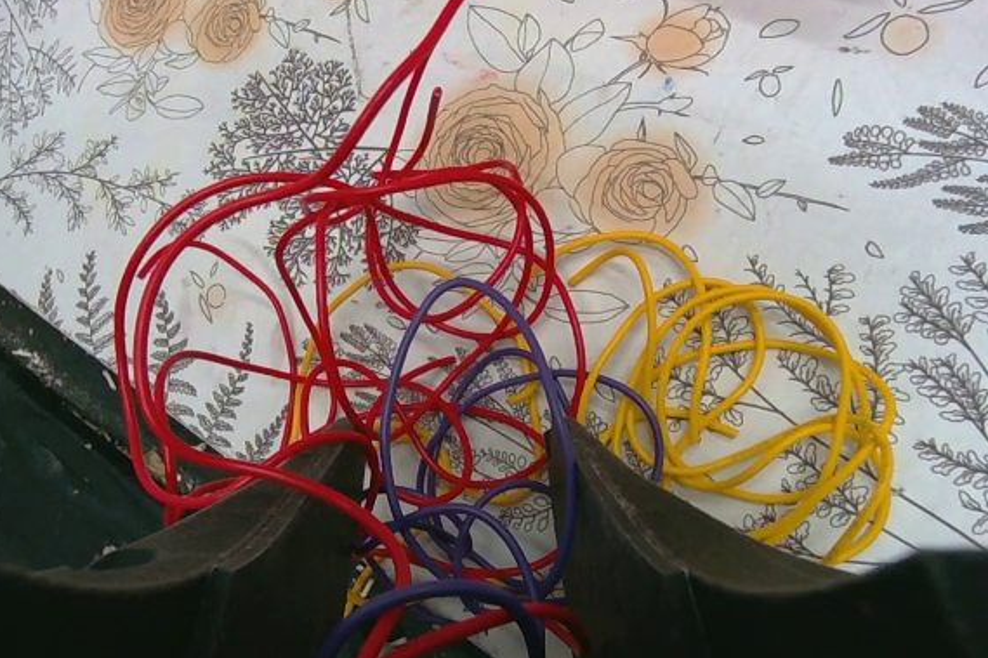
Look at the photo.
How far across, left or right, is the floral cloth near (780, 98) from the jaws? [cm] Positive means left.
-7.4
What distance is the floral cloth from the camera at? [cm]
15.5
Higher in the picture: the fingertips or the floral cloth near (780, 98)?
the floral cloth near (780, 98)
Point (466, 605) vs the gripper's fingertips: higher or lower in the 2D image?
lower
